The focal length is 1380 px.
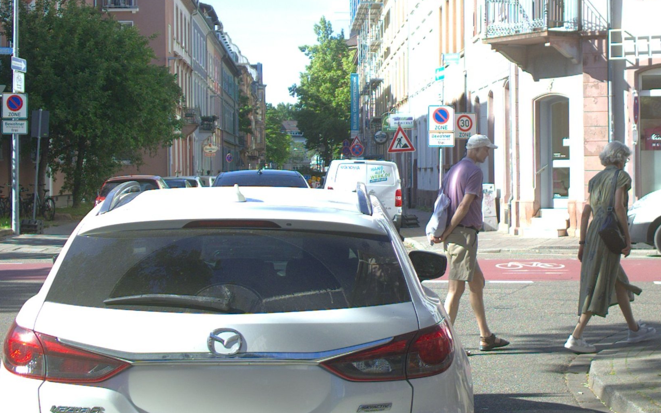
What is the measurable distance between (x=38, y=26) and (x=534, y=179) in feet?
58.2

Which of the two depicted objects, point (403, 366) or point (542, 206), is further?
point (542, 206)

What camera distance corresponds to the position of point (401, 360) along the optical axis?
4585mm

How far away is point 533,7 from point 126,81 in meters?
17.1

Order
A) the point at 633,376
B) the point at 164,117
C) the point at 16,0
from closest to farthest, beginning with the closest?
1. the point at 633,376
2. the point at 164,117
3. the point at 16,0

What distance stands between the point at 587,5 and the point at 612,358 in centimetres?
1886

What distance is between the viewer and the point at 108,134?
4617 cm

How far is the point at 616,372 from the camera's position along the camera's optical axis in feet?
32.8

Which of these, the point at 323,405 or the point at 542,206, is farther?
the point at 542,206

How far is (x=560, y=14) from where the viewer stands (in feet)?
91.9

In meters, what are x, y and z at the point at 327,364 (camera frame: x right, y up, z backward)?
(-0.01, -0.52, -4.54)

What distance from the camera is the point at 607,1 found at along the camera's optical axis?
2836cm

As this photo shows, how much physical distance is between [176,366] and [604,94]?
24.9 metres

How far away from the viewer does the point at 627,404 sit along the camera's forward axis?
8909 millimetres

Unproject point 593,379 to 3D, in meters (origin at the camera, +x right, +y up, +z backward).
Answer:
(1.97, -1.28, -10.30)

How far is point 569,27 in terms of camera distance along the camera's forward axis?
94.3ft

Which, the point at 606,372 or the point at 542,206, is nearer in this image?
the point at 606,372

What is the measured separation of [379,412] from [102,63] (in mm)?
38979

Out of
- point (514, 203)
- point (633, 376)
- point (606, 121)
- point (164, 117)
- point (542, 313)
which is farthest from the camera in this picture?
point (164, 117)

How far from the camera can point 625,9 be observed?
1110 inches

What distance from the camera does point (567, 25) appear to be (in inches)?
1308

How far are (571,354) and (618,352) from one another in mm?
402

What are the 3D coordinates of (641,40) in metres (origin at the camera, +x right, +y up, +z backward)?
(6.37, 3.38, -28.17)
